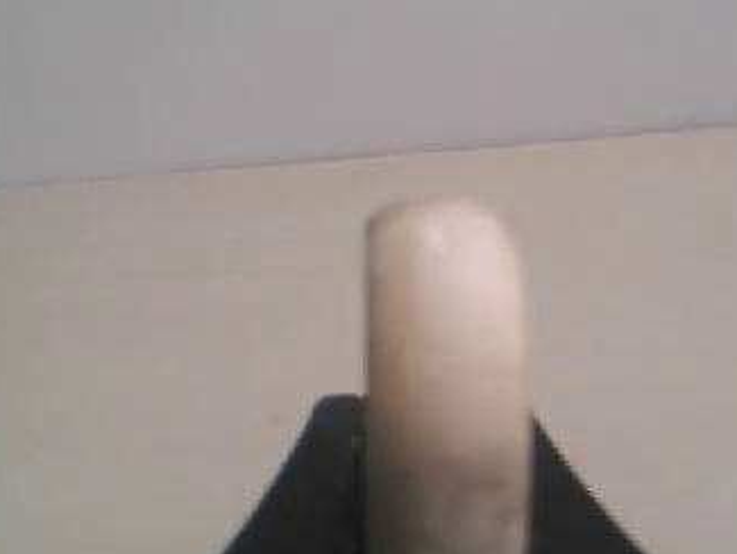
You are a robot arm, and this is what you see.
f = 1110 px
Which sits in front relative to the camera, the surface at (640, 5) or the surface at (545, 423)? Reply in plain English.
It's the surface at (545, 423).

Looking at this photo, what's the depth of the surface at (5, 380)? Reply in plain English.
It's about 475 mm away.

distance from camera to the surface at (275, 214)? Reply in plain English.
Close to 534 mm.

Which is more close to camera, the surface at (164, 321) or the surface at (615, 514)? Reply in plain English.
The surface at (615, 514) is closer.

Based on this photo, what's the distance between the surface at (640, 5) and the surface at (5, 380)? Reply in plain English.
That's roughly 311 mm.

The surface at (663, 12) is how far from the camera? Reply in plain English.
471 mm, roughly.

